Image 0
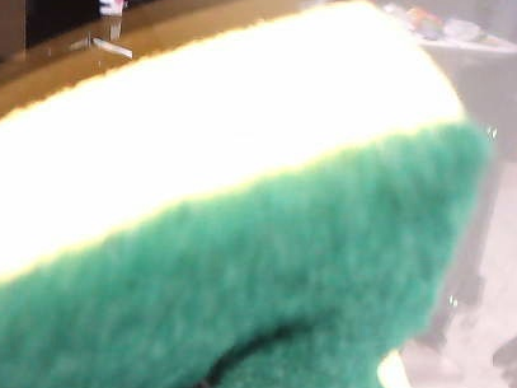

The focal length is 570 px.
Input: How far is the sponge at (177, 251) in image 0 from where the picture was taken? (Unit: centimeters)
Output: 7.5 centimetres from the camera.
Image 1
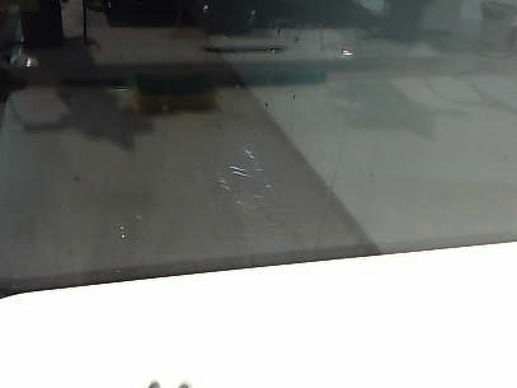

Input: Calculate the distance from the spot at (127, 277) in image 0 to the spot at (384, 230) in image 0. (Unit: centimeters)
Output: Best guess: 3.7 centimetres.
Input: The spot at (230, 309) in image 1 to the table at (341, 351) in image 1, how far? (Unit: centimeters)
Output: 8.3 centimetres
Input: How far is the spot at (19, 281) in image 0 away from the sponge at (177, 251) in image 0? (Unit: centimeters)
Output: Around 2.0 centimetres.
